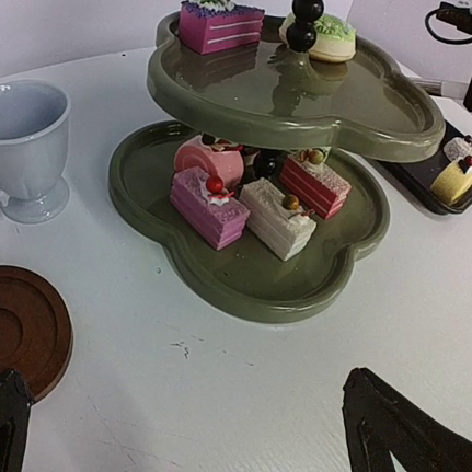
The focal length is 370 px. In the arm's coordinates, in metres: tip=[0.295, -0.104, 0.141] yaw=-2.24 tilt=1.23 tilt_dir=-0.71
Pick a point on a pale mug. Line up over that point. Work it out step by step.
Pale mug: at (15, 122)
Where the gripper would land: (158, 451)
Error right in the image ~ -0.139 m
Error up in the image ~ 0.221 m
Image right, in the arm's axes = (cos(yaw), sin(yaw)) = (cos(-2.24), sin(-2.24)) = (-0.620, -0.784)
Image up, in the arm's axes = (-sin(yaw), cos(yaw)) = (0.784, -0.620)
Move = error right * image right + error up * image up = -0.139 * (-0.620, -0.784) + 0.221 * (0.784, -0.620) = (0.259, -0.028) m
Target = tip + move = (0.295, -0.104) + (0.259, -0.028) = (0.554, -0.132) m
Length of the move = sqrt(0.259**2 + (-0.028)**2) = 0.261 m
Lined up before moving (within 0.02 m)? 0.261 >= 0.02, so no
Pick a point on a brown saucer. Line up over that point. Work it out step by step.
Brown saucer: at (0, 318)
Where the gripper would land: (158, 451)
Error right in the image ~ -0.116 m
Error up in the image ~ 0.076 m
Image right, in the arm's axes = (cos(yaw), sin(yaw)) = (cos(-2.24), sin(-2.24)) = (-0.620, -0.784)
Image up, in the arm's axes = (-sin(yaw), cos(yaw)) = (0.784, -0.620)
Move = error right * image right + error up * image up = -0.116 * (-0.620, -0.784) + 0.076 * (0.784, -0.620) = (0.132, 0.044) m
Target = tip + move = (0.295, -0.104) + (0.132, 0.044) = (0.427, -0.060) m
Length of the move = sqrt(0.132**2 + 0.044**2) = 0.139 m
Lined up before moving (within 0.02 m)? 0.139 >= 0.02, so no
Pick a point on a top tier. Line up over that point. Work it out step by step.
Top tier: at (258, 94)
Where the gripper would land: (158, 451)
Error right in the image ~ 0.045 m
Error up in the image ~ 0.182 m
Image right, in the arm's axes = (cos(yaw), sin(yaw)) = (cos(-2.24), sin(-2.24)) = (-0.620, -0.784)
Image up, in the arm's axes = (-sin(yaw), cos(yaw)) = (0.784, -0.620)
Move = error right * image right + error up * image up = 0.045 * (-0.620, -0.784) + 0.182 * (0.784, -0.620) = (0.115, -0.148) m
Target = tip + move = (0.295, -0.104) + (0.115, -0.148) = (0.410, -0.252) m
Length of the move = sqrt(0.115**2 + (-0.148)**2) = 0.187 m
Lined up before moving (within 0.02 m)? 0.187 >= 0.02, so no
